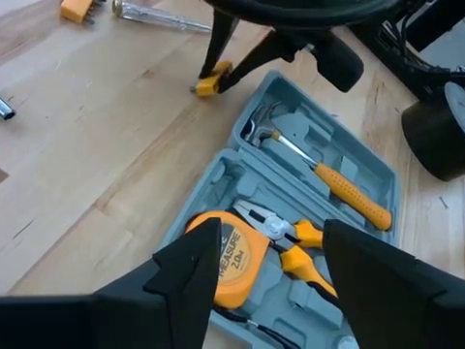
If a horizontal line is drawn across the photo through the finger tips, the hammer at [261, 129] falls above it.
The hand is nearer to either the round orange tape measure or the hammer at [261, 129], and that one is the round orange tape measure.
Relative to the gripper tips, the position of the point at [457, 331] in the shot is lower.
